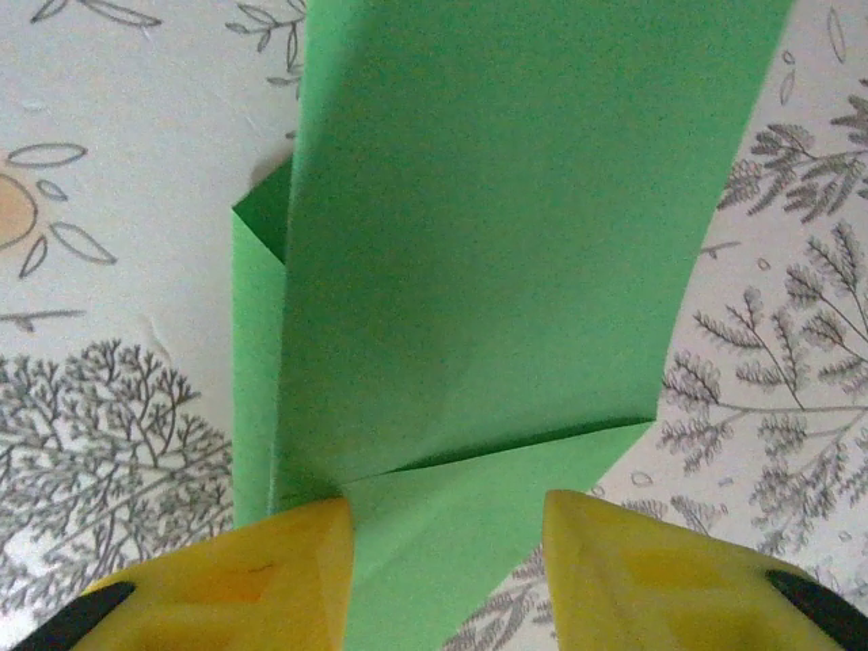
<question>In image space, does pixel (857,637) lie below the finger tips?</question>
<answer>Yes.</answer>
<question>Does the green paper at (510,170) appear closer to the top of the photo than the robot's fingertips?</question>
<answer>Yes.</answer>
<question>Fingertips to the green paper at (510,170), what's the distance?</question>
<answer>Distance is 6.0 centimeters.</answer>
